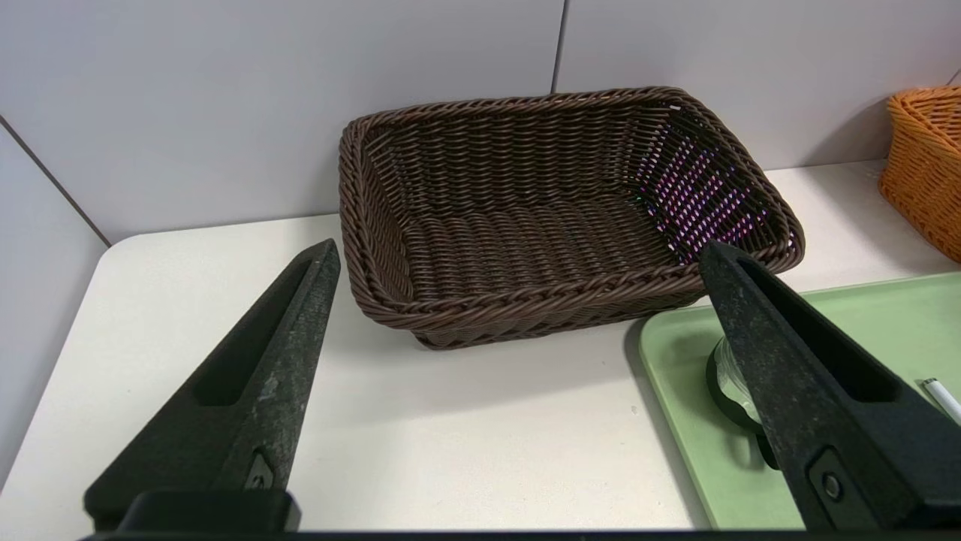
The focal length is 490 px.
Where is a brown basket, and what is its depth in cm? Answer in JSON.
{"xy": [526, 300], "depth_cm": 28.0}
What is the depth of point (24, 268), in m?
0.348
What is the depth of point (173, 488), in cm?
6.1
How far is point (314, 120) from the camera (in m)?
0.381
